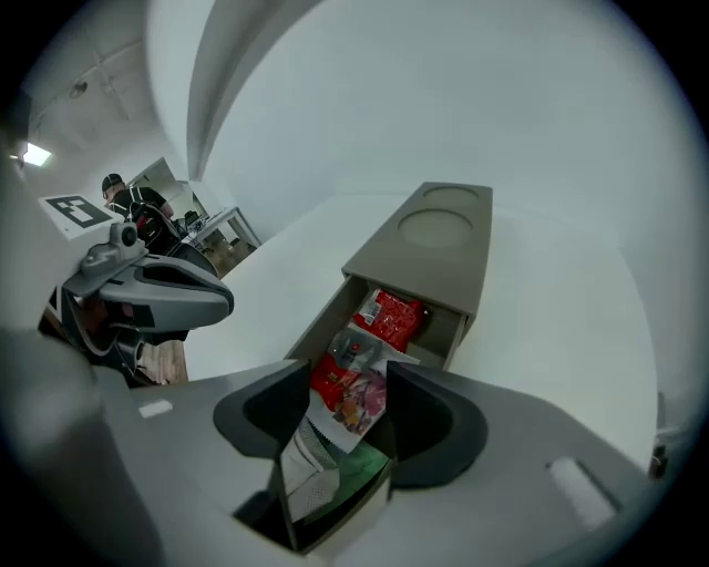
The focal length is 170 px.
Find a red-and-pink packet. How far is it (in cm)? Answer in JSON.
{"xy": [352, 400], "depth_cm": 11.4}
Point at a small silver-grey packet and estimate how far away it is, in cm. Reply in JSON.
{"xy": [352, 351], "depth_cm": 14.4}
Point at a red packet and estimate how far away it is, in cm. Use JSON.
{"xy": [388, 320], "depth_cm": 15.9}
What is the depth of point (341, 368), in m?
0.14
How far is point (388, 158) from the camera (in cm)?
36.1
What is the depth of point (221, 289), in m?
0.12
